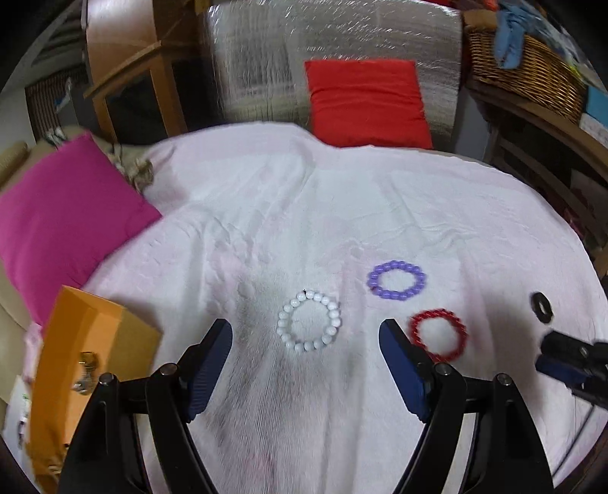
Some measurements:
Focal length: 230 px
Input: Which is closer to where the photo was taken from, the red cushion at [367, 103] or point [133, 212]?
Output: Point [133, 212]
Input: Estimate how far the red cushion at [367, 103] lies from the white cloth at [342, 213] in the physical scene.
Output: Around 518 millimetres
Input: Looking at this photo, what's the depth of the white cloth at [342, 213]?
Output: Around 341 millimetres
